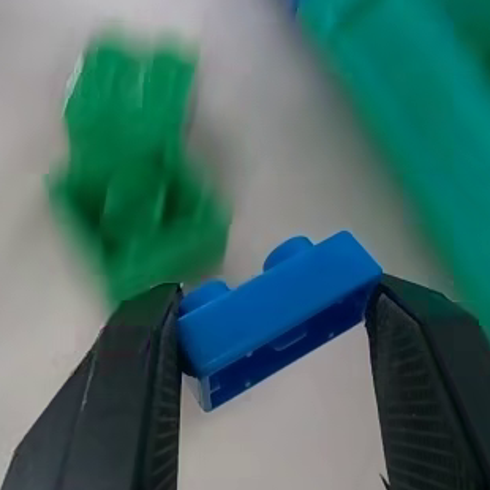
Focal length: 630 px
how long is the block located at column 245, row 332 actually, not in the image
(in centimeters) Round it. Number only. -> 3
